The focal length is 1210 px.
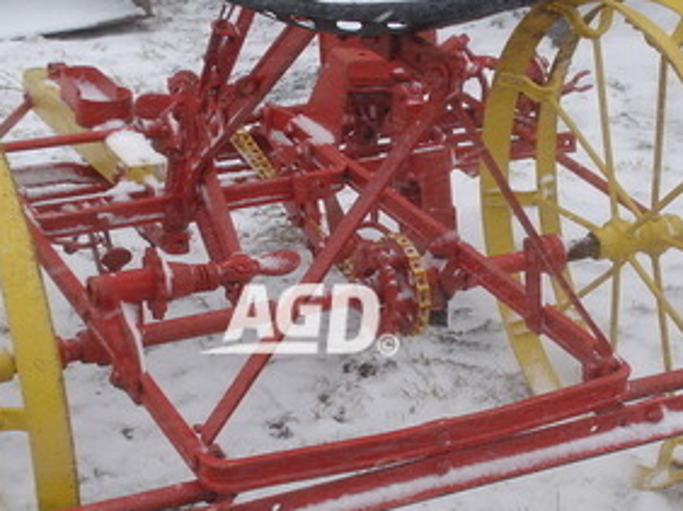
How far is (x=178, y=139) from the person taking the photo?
3.54m

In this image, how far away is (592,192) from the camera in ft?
17.2

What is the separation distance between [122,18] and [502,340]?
386 centimetres

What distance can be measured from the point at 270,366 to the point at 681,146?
2.79 m

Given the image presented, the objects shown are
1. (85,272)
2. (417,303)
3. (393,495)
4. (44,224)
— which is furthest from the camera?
(85,272)

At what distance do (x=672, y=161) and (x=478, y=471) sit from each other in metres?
3.60

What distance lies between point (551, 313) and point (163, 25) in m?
5.19

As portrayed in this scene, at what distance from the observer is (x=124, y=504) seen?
2184mm

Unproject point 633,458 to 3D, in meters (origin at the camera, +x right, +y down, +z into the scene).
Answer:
(0.81, 0.56, 3.35)

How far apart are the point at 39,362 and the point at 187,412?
1603mm

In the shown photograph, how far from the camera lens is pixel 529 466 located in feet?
7.93

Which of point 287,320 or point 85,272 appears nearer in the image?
point 287,320

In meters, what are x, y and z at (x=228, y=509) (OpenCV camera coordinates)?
(-0.21, 0.47, 2.22)

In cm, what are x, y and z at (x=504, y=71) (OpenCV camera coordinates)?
(47, -53, 357)

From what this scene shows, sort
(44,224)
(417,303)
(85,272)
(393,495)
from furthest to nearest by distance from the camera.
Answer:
(85,272)
(44,224)
(417,303)
(393,495)

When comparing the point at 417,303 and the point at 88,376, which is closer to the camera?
the point at 417,303

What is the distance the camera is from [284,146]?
12.8 ft

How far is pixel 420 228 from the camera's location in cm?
311

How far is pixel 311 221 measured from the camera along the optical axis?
3.97 m

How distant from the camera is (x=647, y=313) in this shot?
4.22 meters

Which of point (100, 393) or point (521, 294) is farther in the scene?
point (100, 393)

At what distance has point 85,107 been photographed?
415cm

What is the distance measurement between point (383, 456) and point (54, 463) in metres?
0.63
